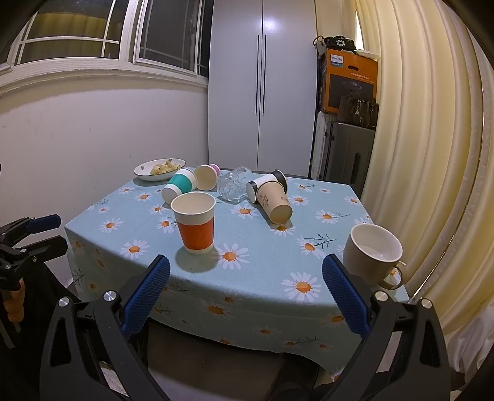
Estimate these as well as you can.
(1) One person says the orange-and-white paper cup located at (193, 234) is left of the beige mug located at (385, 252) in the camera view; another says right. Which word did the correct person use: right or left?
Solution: left
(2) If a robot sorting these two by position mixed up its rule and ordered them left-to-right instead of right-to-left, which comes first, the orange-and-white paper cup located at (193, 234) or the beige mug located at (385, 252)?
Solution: the orange-and-white paper cup
